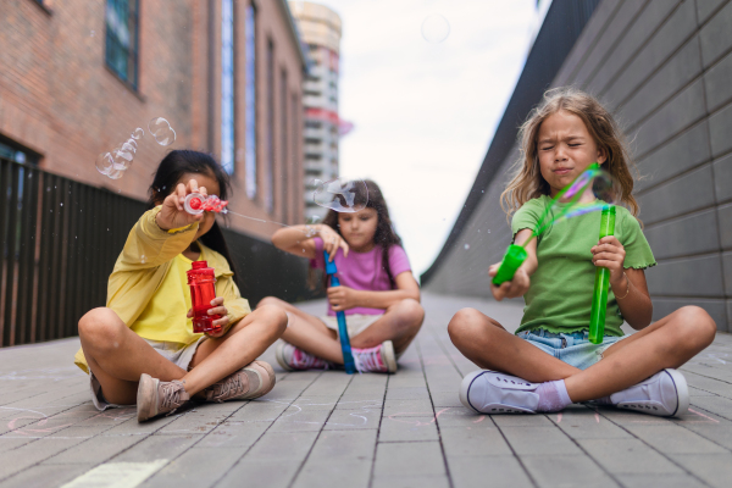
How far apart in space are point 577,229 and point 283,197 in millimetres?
7702

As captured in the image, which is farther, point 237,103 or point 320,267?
point 237,103

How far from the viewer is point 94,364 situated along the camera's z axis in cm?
179

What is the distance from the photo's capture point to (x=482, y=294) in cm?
604

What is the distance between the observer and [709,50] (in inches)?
140

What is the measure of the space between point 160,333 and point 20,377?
1254mm

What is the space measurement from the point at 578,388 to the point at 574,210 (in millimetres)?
523

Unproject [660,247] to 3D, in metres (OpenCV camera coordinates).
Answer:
(2.36, 0.02, 4.44)

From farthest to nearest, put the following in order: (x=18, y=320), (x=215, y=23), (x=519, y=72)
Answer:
(x=215, y=23) > (x=18, y=320) > (x=519, y=72)

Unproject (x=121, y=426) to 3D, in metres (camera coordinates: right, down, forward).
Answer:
(-0.73, 0.54, 1.65)

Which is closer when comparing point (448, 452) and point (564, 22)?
point (448, 452)

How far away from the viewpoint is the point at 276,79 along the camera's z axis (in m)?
15.6

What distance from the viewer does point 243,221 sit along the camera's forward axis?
502 inches

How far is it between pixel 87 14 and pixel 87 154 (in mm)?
1648

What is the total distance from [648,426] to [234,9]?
39.7ft

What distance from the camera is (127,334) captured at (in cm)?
169

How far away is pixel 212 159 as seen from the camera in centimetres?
224

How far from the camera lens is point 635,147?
4.57m

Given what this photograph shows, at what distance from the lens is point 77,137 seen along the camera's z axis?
647 centimetres

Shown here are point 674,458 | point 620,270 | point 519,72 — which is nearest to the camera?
point 674,458

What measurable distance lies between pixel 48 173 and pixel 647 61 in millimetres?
4717

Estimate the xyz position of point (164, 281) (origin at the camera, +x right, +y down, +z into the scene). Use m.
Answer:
(-0.73, 0.14, 2.01)

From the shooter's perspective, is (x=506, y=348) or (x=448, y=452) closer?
(x=448, y=452)
